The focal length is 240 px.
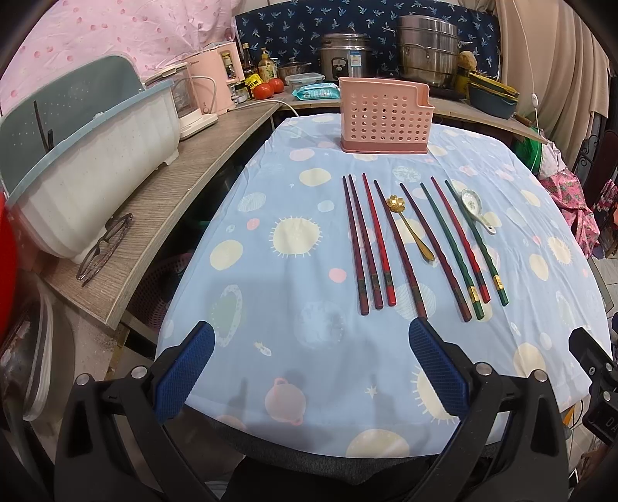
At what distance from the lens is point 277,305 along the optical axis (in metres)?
0.235

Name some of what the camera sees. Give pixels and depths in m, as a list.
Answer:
- gold spoon [411, 226]: 0.291 m

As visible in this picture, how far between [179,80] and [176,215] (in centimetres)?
45.9

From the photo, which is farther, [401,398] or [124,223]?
[124,223]

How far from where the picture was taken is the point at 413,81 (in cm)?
72.7

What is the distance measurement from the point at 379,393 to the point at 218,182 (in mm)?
441

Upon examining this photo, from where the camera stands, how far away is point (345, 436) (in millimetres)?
142

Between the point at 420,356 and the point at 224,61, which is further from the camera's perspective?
the point at 224,61

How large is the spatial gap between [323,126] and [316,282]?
1.459ft

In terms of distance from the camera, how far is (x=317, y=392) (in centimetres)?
17.1

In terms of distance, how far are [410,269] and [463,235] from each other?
0.337ft

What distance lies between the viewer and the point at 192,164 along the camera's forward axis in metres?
0.390

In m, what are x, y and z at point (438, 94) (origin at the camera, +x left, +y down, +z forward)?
(-0.523, -0.632, 0.702)

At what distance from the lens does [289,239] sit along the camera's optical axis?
0.294 m

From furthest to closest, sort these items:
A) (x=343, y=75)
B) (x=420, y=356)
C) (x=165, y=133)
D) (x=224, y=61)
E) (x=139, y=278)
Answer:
(x=343, y=75) > (x=224, y=61) > (x=165, y=133) > (x=139, y=278) > (x=420, y=356)

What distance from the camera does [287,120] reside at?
62.5 cm

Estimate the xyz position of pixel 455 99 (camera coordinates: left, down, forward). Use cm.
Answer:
(-60.6, -62.6, 69.6)

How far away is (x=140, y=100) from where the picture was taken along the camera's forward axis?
10.46 inches
